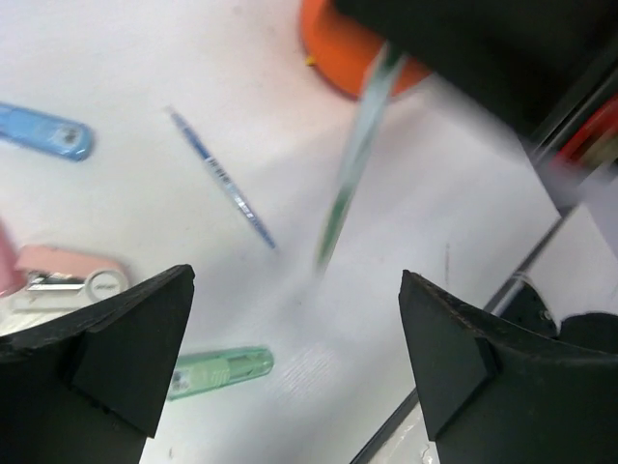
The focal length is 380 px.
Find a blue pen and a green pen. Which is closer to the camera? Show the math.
Blue pen: pixel (217, 171), depth ≈ 32.0 cm
Green pen: pixel (200, 372), depth ≈ 27.8 cm
Depths: 27.8 < 32.0
Closer to the camera: green pen
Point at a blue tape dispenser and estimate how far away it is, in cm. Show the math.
Pixel: (56, 135)
Opposite edges: (38, 150), (48, 114)
Size in the image = √((48 − 38)² + (150 − 114)²) = 37 px
Physical size ≈ 2.6 cm
Distance = focal length × physical size / size in the image = 380 × 2.6 / 37 = 26.7 cm
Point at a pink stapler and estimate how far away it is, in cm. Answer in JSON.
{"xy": [65, 280], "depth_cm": 23.9}
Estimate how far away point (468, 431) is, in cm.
8.3
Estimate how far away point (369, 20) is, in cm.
12.0
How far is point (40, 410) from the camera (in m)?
0.07
